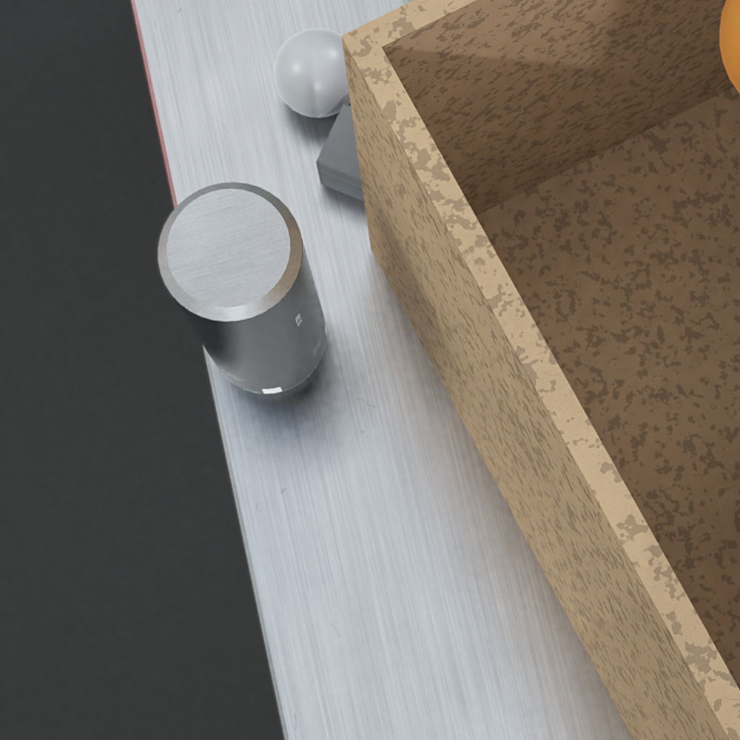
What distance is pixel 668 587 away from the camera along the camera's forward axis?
423mm

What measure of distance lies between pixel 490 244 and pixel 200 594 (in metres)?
0.98

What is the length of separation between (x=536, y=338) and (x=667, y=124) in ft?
0.91

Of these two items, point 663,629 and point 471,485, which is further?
point 471,485

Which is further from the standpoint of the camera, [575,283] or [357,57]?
[575,283]

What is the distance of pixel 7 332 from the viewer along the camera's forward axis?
1447 mm

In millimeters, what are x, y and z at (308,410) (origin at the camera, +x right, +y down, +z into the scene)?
(-27, 18, 664)

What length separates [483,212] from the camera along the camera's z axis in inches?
26.68

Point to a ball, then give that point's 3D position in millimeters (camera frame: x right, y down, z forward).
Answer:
(312, 72), at (-25, -131, 659)

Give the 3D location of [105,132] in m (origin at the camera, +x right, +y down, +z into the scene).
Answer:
(-0.263, -0.236, 1.489)

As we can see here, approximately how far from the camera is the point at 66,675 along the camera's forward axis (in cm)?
137.1

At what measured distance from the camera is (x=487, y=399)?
1.806ft

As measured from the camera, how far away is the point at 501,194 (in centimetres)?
66.6

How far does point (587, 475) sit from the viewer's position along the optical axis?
1.416ft

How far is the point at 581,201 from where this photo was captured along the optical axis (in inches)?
26.66

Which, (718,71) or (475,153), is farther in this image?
(718,71)

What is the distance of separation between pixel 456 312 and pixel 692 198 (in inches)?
8.06
